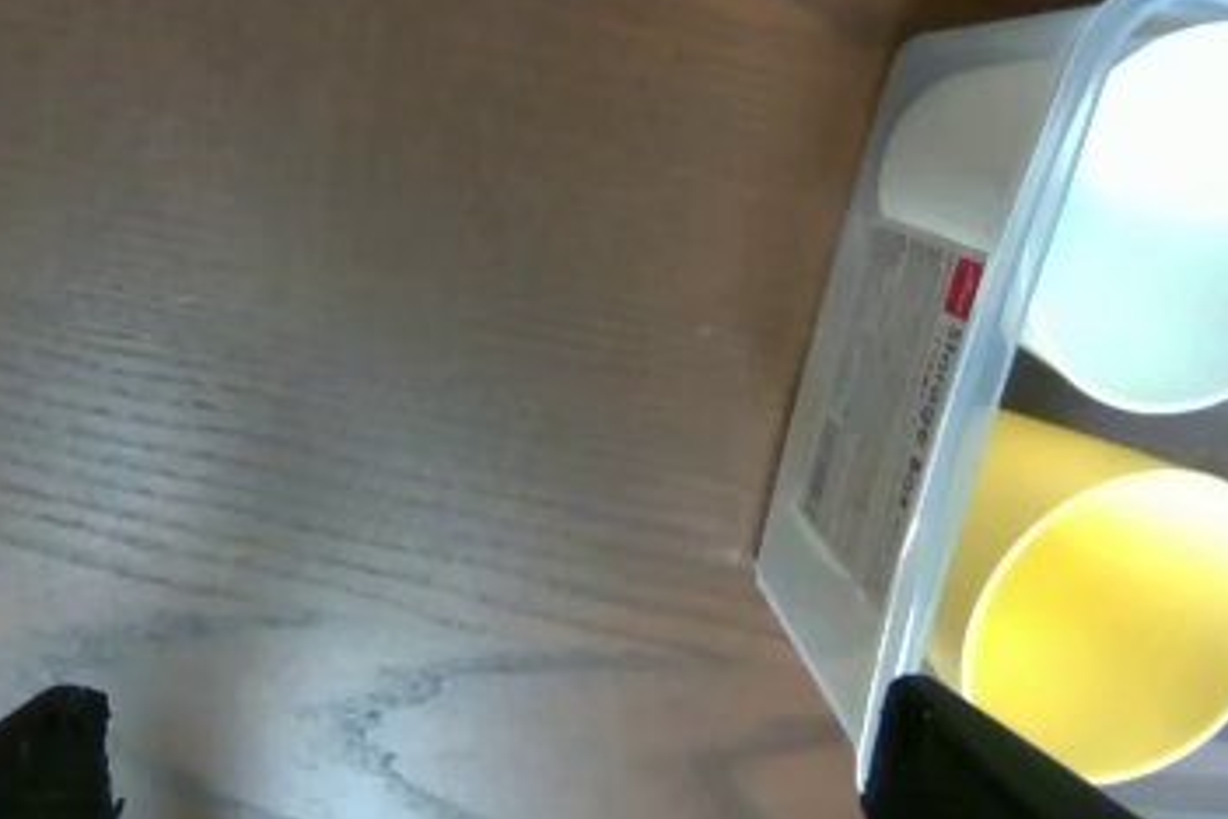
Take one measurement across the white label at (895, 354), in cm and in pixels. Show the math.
Actual size ≈ 7.9 cm
Opposite edges: (836, 562), (929, 239)
Size in pixels = √((929 - 836)² + (562 - 239)²) = 336 px
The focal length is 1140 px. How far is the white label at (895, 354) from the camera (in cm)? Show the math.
Distance = focal length · actual size / size in pixels = 1140 · 7.9 / 336 = 26.8 cm
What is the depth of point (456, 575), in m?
0.320
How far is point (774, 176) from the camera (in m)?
0.302
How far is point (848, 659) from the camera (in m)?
0.254
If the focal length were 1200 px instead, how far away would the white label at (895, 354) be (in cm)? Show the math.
Distance = focal length · actual size / size in pixels = 1200 · 7.9 / 336 = 28.2 cm
